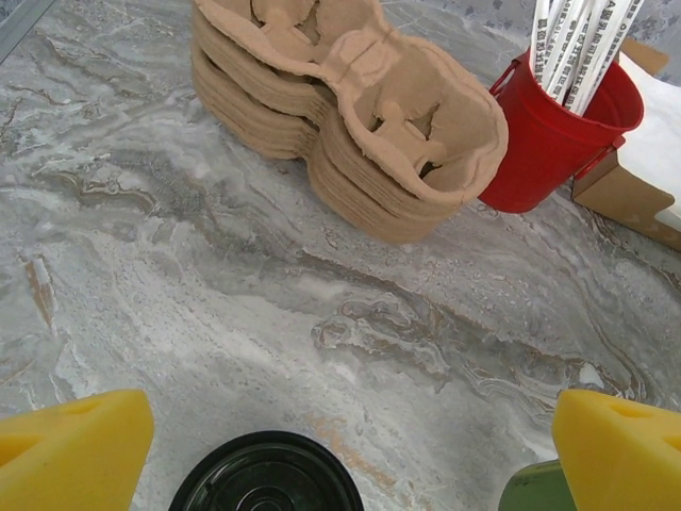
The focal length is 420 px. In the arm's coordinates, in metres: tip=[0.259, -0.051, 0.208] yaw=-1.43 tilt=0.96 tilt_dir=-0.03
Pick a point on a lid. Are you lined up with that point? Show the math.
Lid: at (267, 477)
Where the gripper would land, going straight down: (286, 450)
Offset right in the picture ≈ -0.009 m
Offset up in the picture ≈ -0.013 m
Picture right, in the arm's axes = (cos(yaw), sin(yaw)) = (cos(-1.43), sin(-1.43)) = (0.140, -0.990)
Picture up, in the arm's axes = (-sin(yaw), cos(yaw)) = (0.990, 0.140)
Move = offset right × picture right + offset up × picture up = -0.009 × (0.140, -0.990) + (-0.013) × (0.990, 0.140) = (-0.014, 0.007) m
New position = tip + move = (0.259, -0.051) + (-0.014, 0.007) = (0.245, -0.044) m
Length of the move = √((-0.014)² + 0.007²) = 0.016 m
Lined up (within 0.02 m)? 0.016 < 0.02, so yes
